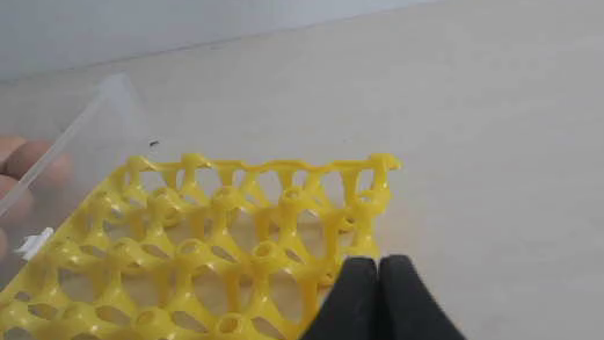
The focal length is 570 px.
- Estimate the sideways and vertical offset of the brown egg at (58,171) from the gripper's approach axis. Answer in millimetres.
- The in-plane displacement from the gripper axis to the brown egg at (58,171) amounts to 213 millimetres left and 85 millimetres down.
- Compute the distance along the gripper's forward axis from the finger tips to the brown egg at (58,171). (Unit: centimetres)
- 26.8 centimetres along the approach axis.
